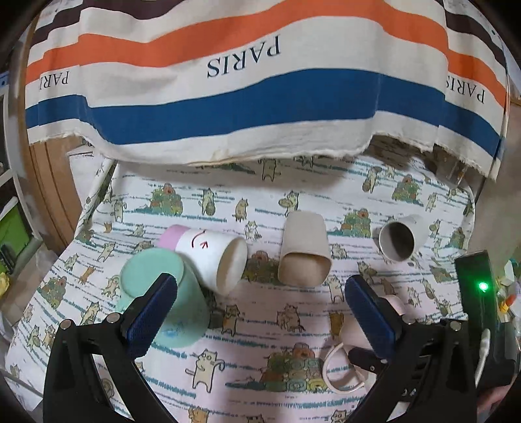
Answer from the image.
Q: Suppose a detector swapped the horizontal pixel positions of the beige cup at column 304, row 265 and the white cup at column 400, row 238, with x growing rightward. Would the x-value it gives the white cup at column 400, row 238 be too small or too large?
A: too small
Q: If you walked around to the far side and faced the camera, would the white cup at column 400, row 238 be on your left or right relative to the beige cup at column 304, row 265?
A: left
